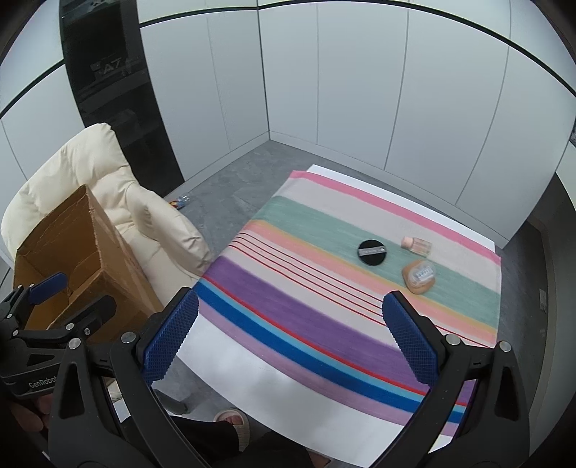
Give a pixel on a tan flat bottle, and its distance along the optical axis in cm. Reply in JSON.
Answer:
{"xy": [418, 276], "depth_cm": 31.8}

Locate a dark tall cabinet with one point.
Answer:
(108, 72)

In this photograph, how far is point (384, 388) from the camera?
0.776 ft

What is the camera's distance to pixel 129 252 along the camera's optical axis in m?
0.41

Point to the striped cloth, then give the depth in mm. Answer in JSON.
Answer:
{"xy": [288, 324], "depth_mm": 317}

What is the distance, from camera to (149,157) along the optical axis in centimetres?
94.0

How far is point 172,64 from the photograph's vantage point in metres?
0.75

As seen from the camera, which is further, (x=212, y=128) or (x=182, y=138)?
(x=212, y=128)

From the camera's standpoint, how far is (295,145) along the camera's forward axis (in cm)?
150.5

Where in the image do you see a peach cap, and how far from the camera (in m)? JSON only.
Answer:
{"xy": [407, 242], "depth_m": 0.382}

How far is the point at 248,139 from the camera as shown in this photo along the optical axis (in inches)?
57.63

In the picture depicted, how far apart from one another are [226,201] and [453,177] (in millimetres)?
1232

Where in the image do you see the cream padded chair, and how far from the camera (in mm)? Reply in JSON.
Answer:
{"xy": [108, 173], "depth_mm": 458}

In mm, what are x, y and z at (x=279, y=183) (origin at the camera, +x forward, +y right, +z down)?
(1259, -53, -251)

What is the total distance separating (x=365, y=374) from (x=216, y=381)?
0.22m

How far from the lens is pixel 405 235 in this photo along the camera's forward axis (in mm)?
414

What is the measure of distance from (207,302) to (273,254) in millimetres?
146

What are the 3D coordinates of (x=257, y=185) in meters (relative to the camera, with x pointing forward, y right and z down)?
(1.258, -0.180, -0.238)

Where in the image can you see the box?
[71,252]

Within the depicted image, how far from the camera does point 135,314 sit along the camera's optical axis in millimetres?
256

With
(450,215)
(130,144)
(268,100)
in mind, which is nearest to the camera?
(130,144)

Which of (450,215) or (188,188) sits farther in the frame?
(188,188)

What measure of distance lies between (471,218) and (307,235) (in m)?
1.11
